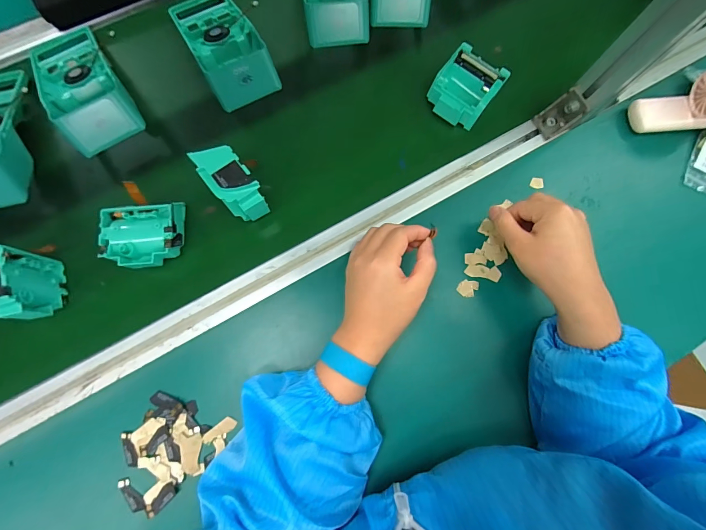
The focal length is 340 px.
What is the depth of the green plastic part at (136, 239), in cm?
37.8
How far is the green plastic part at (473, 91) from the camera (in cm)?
43.1
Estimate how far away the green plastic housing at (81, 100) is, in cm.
40.6
